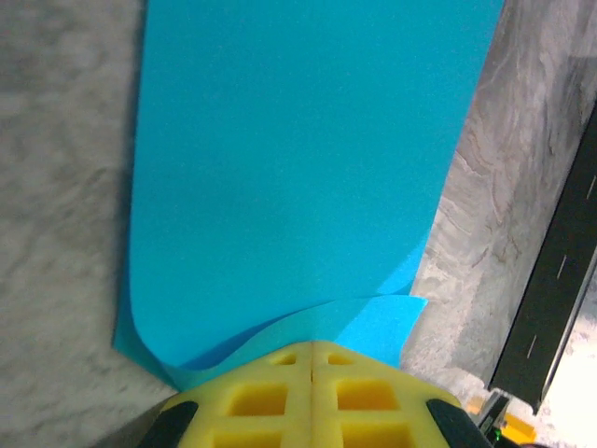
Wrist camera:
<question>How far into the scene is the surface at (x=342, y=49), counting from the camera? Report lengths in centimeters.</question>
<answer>7</answer>
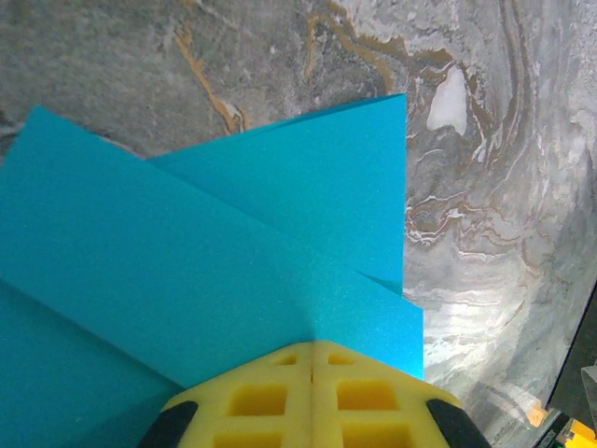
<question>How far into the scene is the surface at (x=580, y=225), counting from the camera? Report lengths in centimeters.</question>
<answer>24</answer>
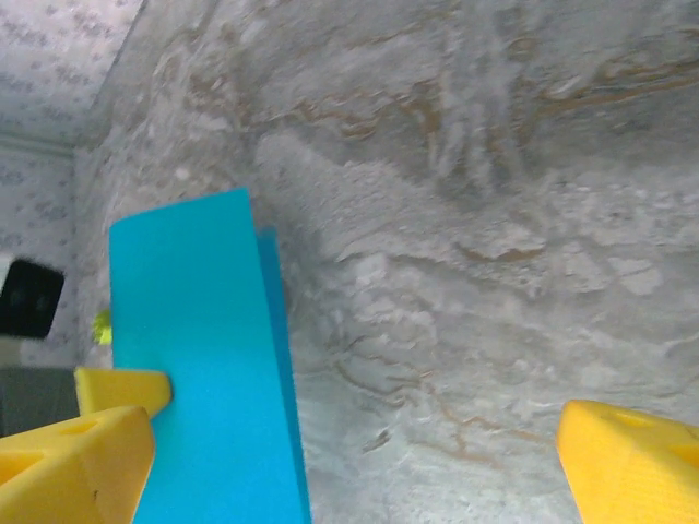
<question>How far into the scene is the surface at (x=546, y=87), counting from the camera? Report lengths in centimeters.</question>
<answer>17</answer>
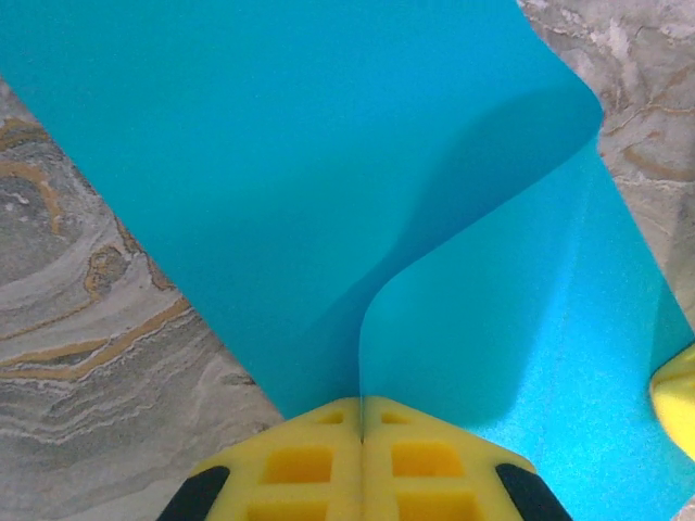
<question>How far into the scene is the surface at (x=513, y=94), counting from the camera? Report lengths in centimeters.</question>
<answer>10</answer>
